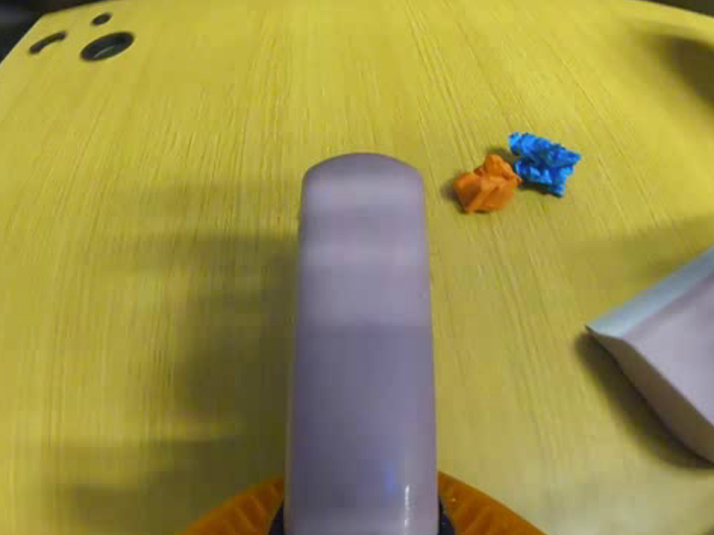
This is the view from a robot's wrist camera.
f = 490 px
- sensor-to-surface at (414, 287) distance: 120 mm.
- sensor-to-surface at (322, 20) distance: 376 mm.
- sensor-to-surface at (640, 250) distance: 256 mm.
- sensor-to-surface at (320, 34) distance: 364 mm.
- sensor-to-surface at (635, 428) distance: 201 mm.
